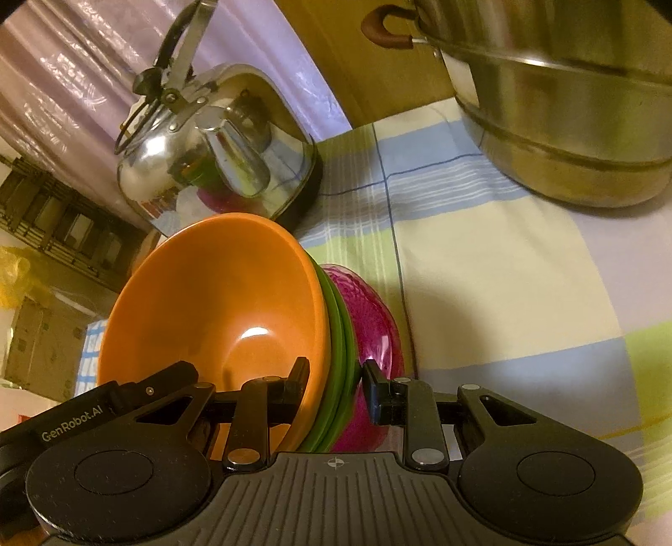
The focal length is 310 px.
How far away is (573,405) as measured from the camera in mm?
163

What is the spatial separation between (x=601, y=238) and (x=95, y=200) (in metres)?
2.36

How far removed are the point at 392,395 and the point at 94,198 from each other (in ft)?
7.46

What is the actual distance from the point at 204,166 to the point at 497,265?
28.1 centimetres

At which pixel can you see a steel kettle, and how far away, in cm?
(218, 147), 21.0 cm

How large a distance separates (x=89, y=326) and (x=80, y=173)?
3.188 ft

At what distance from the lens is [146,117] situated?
0.803 feet

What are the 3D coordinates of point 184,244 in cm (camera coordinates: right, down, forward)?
(-8.9, -2.8, 17.3)

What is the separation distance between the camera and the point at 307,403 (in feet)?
0.33

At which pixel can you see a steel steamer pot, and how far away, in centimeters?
[558, 101], 14.1 centimeters

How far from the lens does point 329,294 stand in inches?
5.27

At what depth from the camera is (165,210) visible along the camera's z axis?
1.006ft

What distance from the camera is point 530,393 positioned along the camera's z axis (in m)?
0.18

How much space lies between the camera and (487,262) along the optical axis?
244 millimetres

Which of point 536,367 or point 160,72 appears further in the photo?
point 160,72

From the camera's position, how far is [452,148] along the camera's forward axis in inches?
12.51

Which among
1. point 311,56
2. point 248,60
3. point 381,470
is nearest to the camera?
point 381,470

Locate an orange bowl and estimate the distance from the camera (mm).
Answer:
[218, 311], 201 mm

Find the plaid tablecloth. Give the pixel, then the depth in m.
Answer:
(504, 269), 0.235 m

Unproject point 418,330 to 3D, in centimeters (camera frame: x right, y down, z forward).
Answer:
(6.9, 3.2, 24.8)

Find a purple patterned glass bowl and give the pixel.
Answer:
(374, 336)

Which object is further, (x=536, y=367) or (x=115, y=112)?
(x=115, y=112)
